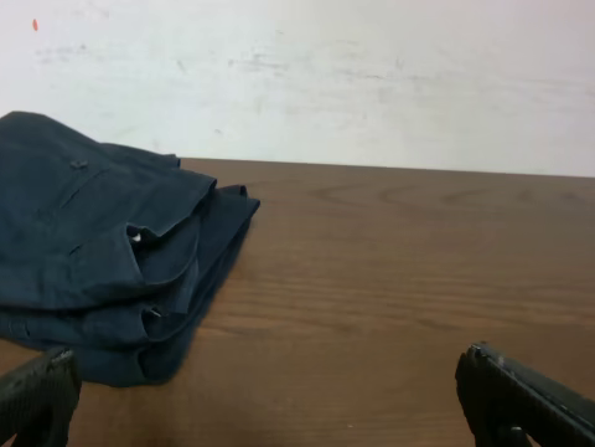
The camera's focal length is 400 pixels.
Query: Point to a plain white wall.
Result: column 368, row 75
Query: What distance is point column 455, row 419 from the camera at? Report lengths in millimetres. Just the number.
Result: 291
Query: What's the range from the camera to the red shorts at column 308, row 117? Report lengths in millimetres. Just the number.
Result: Not found
